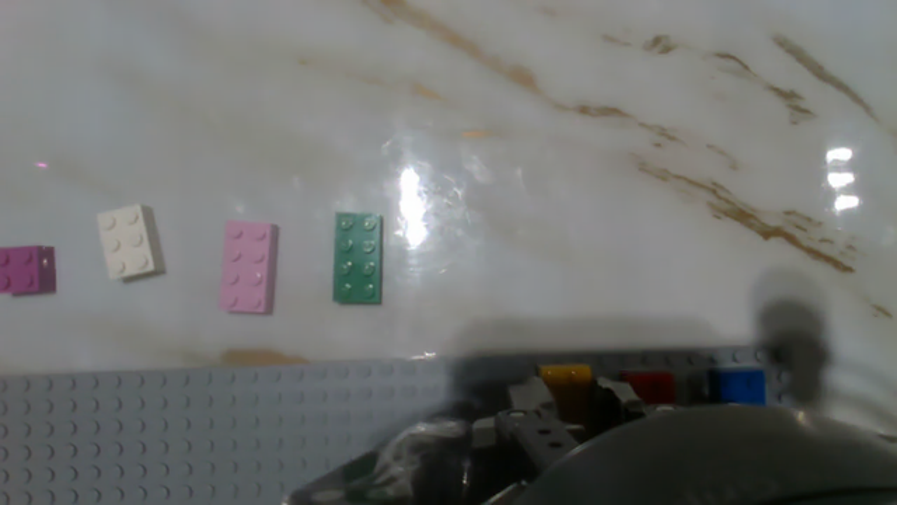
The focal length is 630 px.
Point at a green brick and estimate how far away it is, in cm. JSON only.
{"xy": [356, 258], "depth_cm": 22.5}
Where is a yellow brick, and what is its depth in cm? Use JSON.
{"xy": [564, 375], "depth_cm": 20.0}
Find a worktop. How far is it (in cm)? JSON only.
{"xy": [562, 140], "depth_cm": 23.7}
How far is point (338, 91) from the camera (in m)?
0.236
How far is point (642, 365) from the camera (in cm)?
23.1
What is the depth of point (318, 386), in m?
0.228
